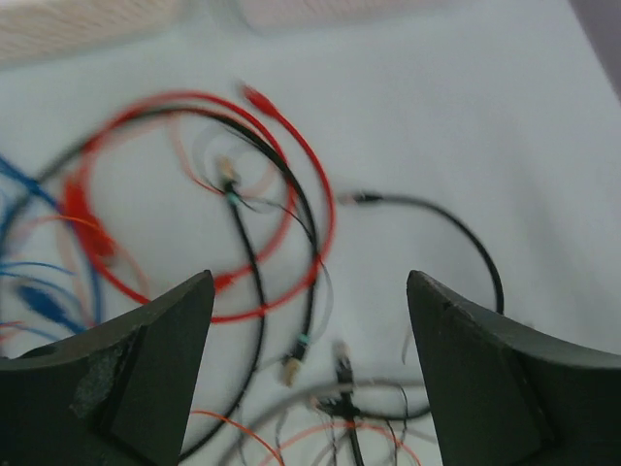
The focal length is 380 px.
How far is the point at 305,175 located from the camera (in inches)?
14.49

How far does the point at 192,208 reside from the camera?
33.3 centimetres

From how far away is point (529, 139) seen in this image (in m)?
0.456

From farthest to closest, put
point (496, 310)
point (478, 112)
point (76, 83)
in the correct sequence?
point (478, 112) > point (496, 310) > point (76, 83)

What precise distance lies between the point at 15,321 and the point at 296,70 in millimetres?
331

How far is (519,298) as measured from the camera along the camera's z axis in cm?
40.1

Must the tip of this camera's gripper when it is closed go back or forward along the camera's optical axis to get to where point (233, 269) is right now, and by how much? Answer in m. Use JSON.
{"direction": "forward", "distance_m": 0.180}

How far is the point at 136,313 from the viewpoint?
10.2cm

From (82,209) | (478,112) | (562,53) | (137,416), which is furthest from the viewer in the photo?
(562,53)

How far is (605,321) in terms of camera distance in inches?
16.71

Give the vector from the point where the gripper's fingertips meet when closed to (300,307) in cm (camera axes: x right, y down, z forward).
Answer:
(-1.0, 4.6, 18.8)

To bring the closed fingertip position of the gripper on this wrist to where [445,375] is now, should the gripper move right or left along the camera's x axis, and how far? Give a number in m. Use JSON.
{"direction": "right", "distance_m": 0.039}

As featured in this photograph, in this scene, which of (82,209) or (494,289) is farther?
(494,289)

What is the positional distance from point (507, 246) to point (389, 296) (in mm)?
156

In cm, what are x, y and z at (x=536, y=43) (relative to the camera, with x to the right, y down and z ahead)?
(29.5, -25.5, 49.7)

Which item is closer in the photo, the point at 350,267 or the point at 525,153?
the point at 350,267

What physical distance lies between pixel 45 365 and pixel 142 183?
29.2cm

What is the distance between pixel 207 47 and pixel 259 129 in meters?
0.099

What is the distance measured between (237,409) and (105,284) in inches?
5.71

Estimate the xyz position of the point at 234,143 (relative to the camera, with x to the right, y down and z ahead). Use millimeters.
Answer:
(-75, -87, 356)

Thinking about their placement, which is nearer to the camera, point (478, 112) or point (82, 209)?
point (82, 209)

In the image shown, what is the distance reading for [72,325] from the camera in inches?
11.24

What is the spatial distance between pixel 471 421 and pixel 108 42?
39.7 centimetres

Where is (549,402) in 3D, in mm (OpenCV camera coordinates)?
(38, 27, 60)

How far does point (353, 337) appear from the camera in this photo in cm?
34.4

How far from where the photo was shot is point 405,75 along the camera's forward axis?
42.7 cm

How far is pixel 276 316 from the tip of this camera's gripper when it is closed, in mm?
191
